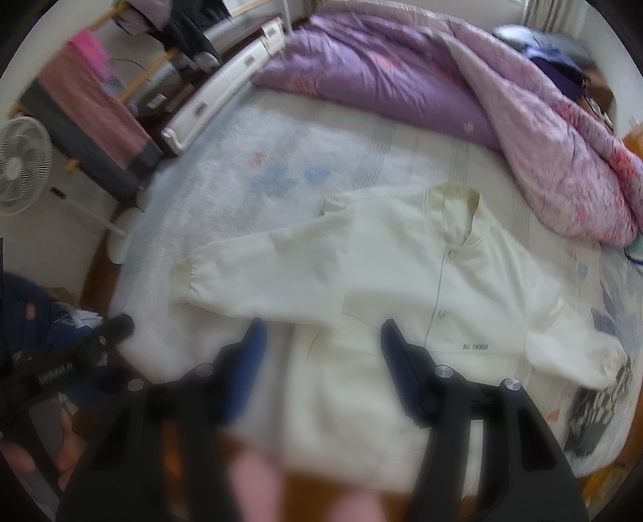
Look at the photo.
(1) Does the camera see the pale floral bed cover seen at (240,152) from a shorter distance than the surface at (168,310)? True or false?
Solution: False.
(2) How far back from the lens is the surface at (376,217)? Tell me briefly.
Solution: 53.7cm from the camera.
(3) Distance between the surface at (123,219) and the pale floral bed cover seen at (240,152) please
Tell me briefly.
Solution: Straight line: 129.2cm.
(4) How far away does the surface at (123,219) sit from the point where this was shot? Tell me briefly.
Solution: It's about 129.0cm away.
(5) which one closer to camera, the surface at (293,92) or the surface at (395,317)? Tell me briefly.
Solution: The surface at (395,317), it seems.
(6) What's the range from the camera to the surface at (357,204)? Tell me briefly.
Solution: I'd say 54.8cm.
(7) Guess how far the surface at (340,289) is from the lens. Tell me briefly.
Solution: Roughly 49.0cm from the viewpoint.
